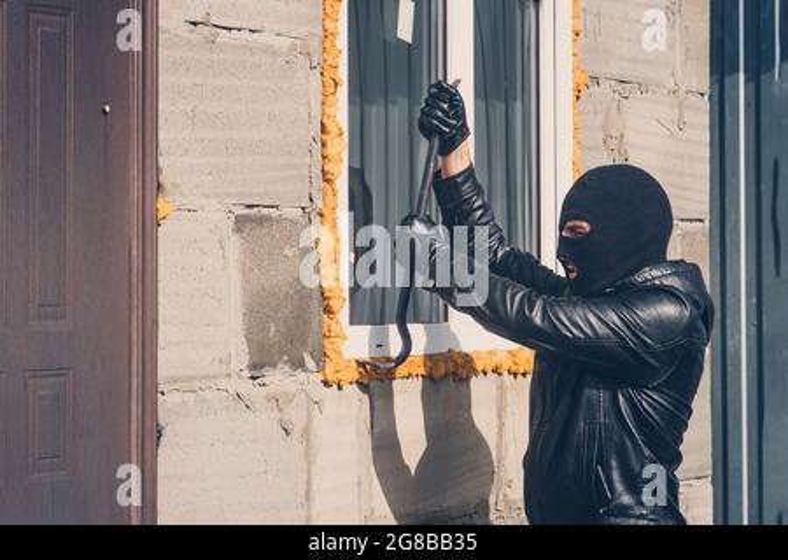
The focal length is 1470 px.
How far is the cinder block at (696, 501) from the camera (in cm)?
760.5
